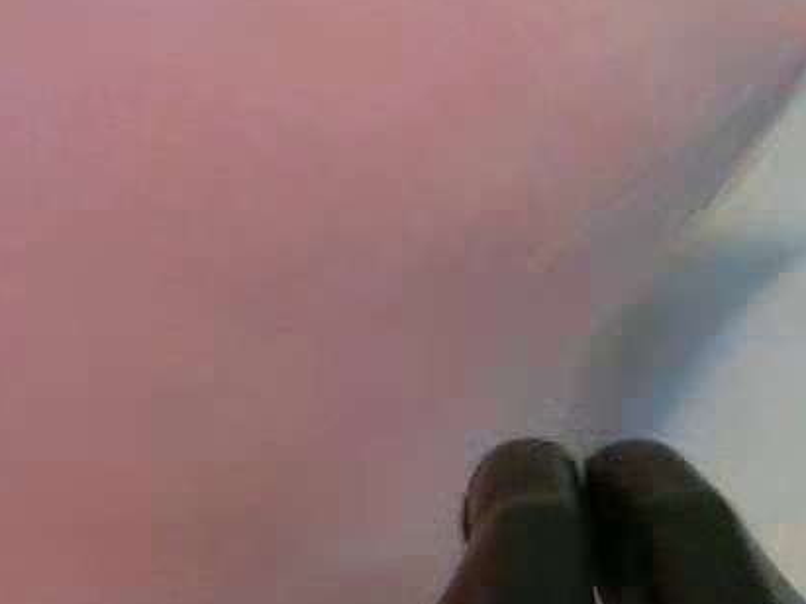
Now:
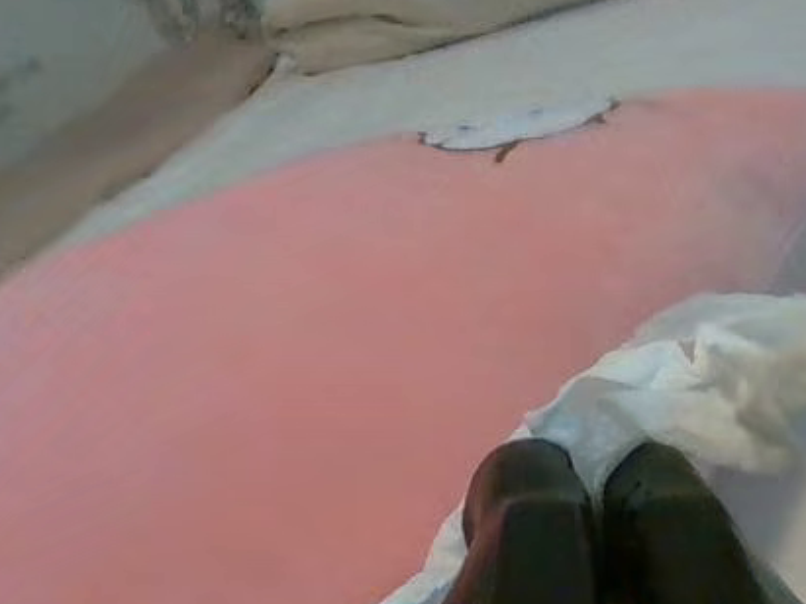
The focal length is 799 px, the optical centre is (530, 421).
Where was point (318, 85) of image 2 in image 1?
out of view
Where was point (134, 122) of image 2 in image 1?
out of view
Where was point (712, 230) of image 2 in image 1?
[695, 45]
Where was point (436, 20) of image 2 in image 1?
out of view
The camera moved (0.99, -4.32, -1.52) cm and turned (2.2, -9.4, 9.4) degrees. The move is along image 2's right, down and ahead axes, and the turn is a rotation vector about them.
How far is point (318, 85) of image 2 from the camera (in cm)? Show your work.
In image 1: out of view, so can't triangulate
Estimated depth ≈ 93.5 cm
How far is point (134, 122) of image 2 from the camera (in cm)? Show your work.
In image 1: out of view, so can't triangulate
Estimated depth ≈ 90.1 cm
